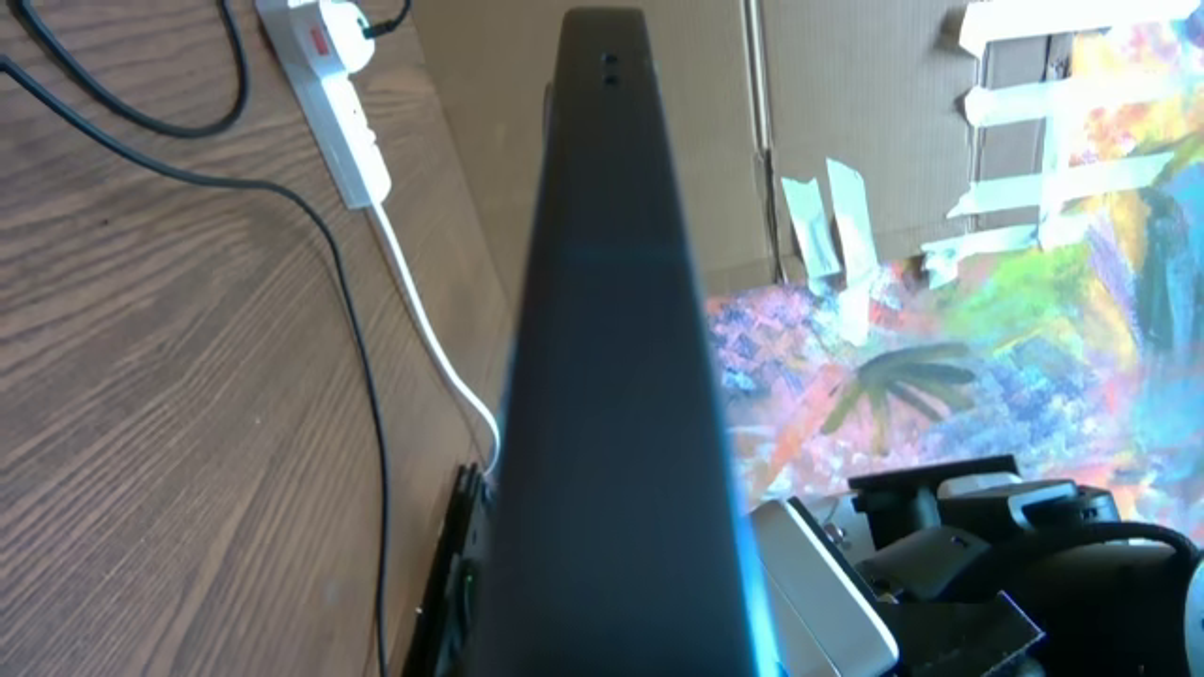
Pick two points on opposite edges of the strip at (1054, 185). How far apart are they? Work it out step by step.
Real span ≈ 32.2 cm
Opposite edges: (958, 201), (1162, 168)
Apparent span = √((1162 - 958)² + (201 - 168)²) = 207 px
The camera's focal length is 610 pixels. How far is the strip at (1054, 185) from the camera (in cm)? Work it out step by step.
Distance = focal length · real span / apparent span = 610 · 32.2 / 207 = 94.9 cm
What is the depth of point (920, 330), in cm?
105.9
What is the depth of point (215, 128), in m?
0.356
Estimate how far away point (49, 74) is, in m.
0.259
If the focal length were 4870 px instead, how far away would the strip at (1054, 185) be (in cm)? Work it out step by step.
Distance = focal length · real span / apparent span = 4870 · 32.2 / 207 = 757.6 cm
